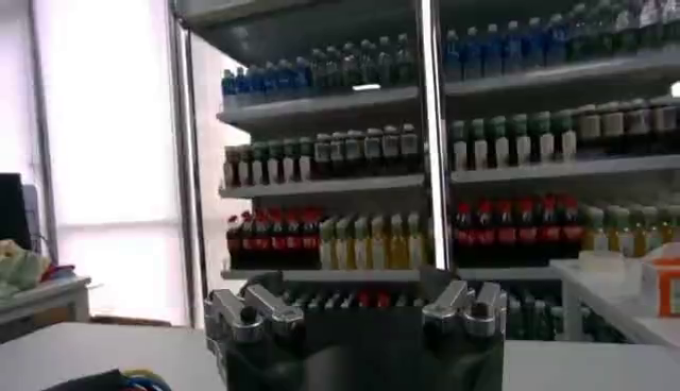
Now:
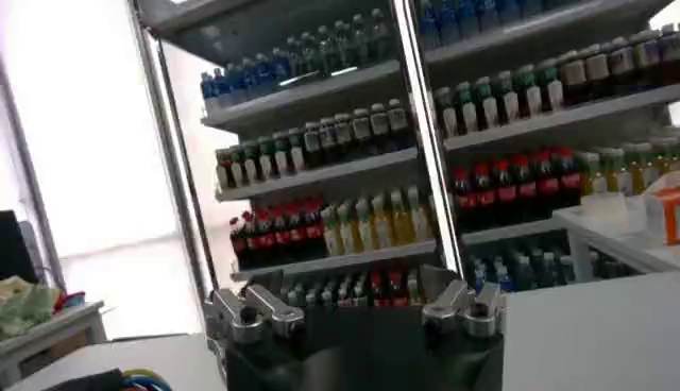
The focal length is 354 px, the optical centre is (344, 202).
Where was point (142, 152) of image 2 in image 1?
[155, 136]
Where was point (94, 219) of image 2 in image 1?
[96, 194]
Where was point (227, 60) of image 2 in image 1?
[252, 60]
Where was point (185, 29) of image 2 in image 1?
[215, 26]
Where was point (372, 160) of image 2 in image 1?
[378, 181]
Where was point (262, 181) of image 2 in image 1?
[267, 184]
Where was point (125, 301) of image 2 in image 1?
[113, 279]
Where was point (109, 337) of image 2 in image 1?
[92, 313]
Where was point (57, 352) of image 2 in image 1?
[40, 321]
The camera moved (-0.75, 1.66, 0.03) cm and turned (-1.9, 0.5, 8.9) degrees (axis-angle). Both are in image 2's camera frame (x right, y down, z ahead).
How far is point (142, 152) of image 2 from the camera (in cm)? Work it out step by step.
Same point in image 1: (155, 136)
Lens distortion: small
Corrected for the turn = (155, 136) rotated by (1.9, -0.5, -8.9) degrees = (141, 154)
Disparity in y = 154 − 152 = 2 px, too small to triangulate
Depth ≈ 235.4 cm
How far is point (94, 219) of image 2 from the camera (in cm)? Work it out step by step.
Same point in image 1: (96, 194)
Lens distortion: small
Corrected for the turn = (96, 194) rotated by (1.9, -0.5, -8.9) degrees = (92, 221)
Disparity in x = 92 − 94 = -2 px, too small to triangulate
Depth ≈ 252.9 cm
